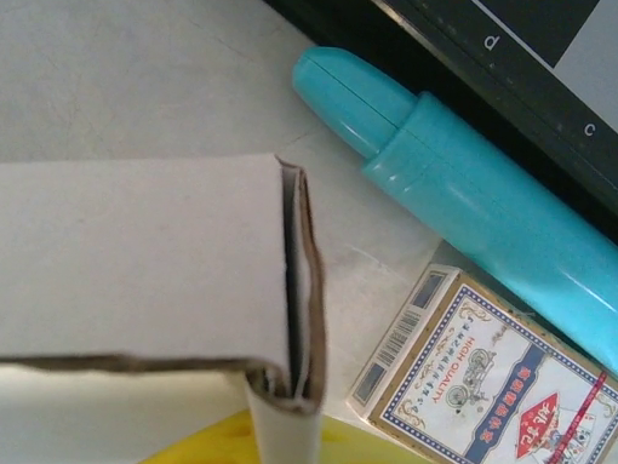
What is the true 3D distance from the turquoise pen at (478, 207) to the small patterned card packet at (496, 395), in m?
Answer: 0.065
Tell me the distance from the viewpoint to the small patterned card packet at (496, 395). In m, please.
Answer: 0.163
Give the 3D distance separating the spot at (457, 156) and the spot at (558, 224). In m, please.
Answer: 0.039
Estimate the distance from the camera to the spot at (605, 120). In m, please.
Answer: 0.145
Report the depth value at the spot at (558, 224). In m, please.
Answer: 0.152
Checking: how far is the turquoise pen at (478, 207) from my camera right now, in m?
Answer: 0.149
